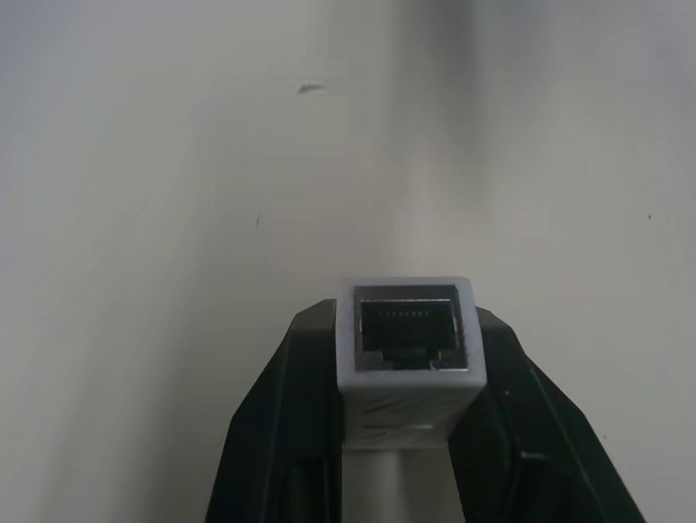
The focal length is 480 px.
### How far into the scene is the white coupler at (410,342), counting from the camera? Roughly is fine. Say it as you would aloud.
Sixty-nine millimetres.

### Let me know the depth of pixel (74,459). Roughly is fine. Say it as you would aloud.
Ninety millimetres.

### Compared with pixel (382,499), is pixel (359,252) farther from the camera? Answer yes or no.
Yes.

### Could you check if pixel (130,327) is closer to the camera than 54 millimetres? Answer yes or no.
No.

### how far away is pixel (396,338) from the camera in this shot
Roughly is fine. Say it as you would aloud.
Seventy millimetres.

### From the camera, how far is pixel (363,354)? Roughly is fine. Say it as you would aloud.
Sixty-eight millimetres.

